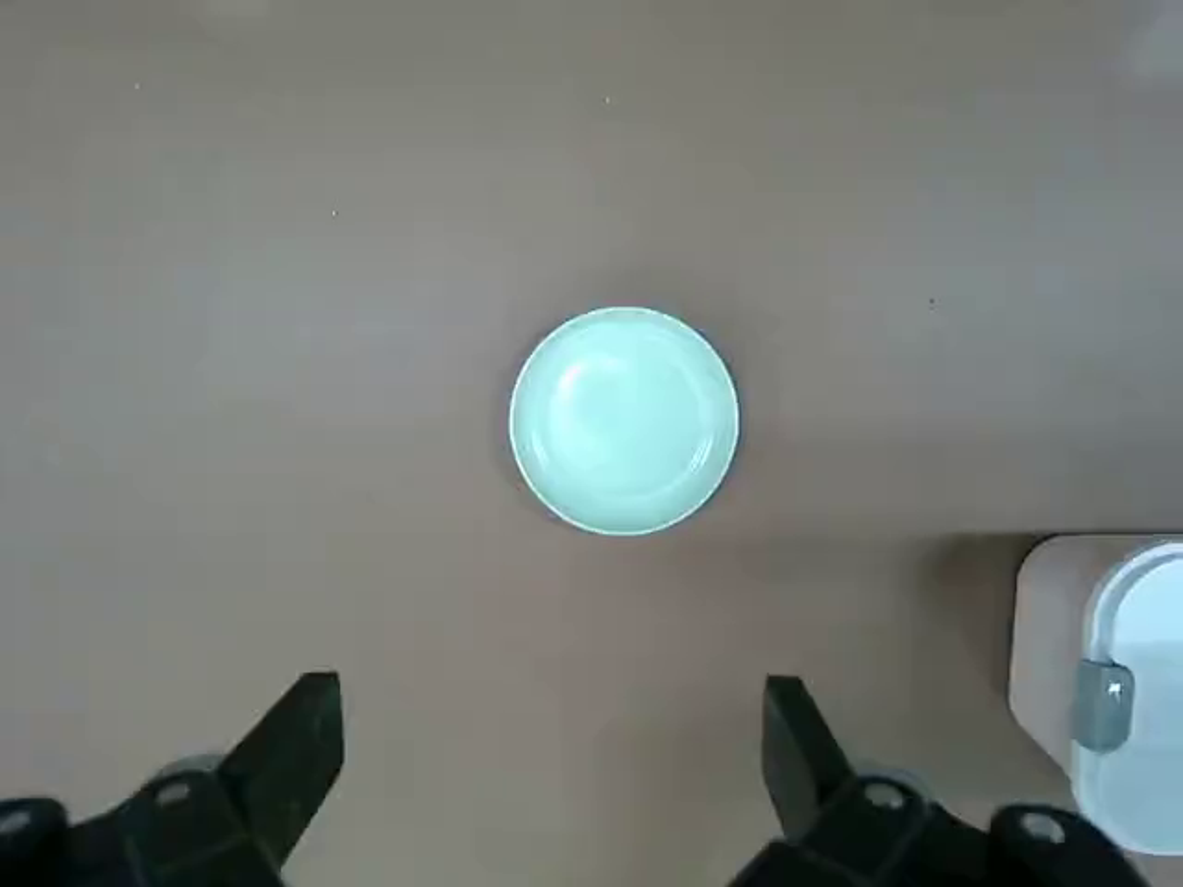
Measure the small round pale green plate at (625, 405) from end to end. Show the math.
True size: about 20.1 cm
Opposite edges: (509, 421), (738, 421)
Apparent size = 738 - 509 = 229 px
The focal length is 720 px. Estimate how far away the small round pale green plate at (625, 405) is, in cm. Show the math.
Distance = focal length * true size / apparent size = 720 * 20.1 / 229 = 63.2 cm
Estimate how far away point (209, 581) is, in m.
0.66
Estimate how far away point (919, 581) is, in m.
0.66
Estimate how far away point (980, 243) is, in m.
0.63
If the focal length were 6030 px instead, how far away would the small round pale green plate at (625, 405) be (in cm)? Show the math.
Distance = focal length * true size / apparent size = 6030 * 20.1 / 229 = 529.3 cm
